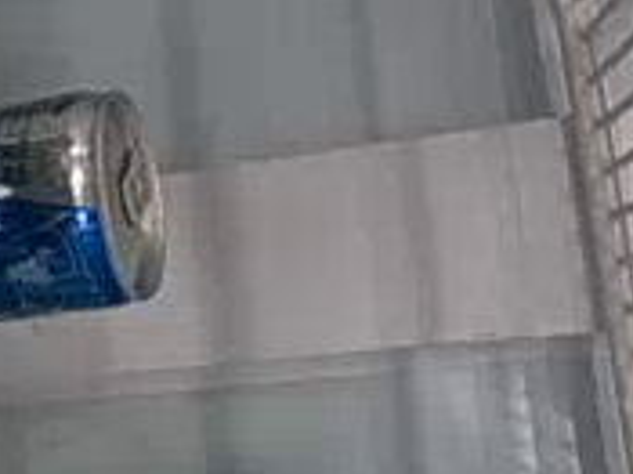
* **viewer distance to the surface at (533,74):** 34.5 centimeters
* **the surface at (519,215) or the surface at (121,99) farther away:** The surface at (519,215)
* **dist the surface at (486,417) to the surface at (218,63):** 19.0 centimeters
